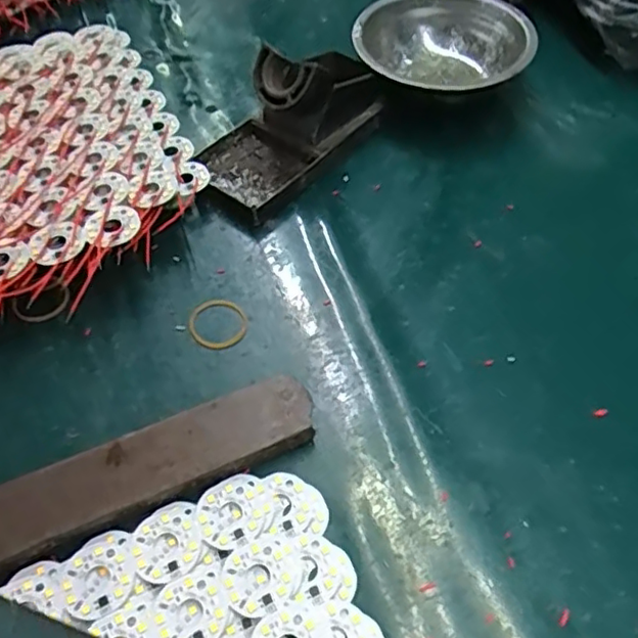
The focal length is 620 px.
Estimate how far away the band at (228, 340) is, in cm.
35.5
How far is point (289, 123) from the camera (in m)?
0.386
